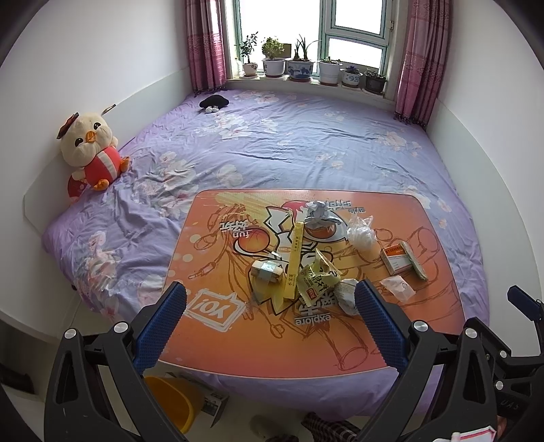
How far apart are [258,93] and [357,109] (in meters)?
0.844

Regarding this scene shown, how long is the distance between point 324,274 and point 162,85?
70.41 inches

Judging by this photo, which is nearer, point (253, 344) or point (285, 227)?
point (253, 344)

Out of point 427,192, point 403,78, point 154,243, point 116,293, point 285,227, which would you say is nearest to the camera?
point 285,227

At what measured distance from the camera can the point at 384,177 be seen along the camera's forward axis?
90.3 centimetres

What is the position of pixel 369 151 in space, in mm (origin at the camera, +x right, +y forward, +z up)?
(561, 1052, 418)

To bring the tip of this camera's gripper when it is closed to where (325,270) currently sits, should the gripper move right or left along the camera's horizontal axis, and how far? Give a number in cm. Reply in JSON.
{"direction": "right", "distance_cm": 8.2}

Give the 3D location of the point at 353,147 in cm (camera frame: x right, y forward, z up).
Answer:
(47.1, 107.0, 43.8)

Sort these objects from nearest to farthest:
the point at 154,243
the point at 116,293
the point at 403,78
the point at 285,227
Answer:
the point at 285,227
the point at 116,293
the point at 154,243
the point at 403,78

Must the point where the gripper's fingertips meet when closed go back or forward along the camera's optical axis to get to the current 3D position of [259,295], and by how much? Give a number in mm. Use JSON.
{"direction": "forward", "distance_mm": 185}

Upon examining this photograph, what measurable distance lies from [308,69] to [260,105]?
0.530 metres

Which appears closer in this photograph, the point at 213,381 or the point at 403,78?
the point at 213,381

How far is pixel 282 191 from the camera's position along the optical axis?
0.474 m

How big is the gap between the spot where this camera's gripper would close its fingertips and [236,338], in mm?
200

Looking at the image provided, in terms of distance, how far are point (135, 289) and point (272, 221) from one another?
0.509 meters

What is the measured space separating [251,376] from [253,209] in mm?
319

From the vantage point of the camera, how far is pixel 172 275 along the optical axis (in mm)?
338

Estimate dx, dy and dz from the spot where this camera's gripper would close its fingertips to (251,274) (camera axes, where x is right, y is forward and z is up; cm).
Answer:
(-3.1, 19.7, -4.5)

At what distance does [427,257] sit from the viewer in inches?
13.42

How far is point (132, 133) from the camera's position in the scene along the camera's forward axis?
1160 mm

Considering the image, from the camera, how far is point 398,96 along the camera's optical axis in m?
1.171

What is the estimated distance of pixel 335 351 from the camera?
0.828ft

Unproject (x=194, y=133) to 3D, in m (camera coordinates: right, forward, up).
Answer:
(-0.490, 1.191, 0.585)

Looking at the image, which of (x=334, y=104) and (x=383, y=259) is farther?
(x=334, y=104)

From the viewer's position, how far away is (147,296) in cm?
53.6

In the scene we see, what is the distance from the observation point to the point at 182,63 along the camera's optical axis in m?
1.307

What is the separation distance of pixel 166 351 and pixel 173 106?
1.835 metres
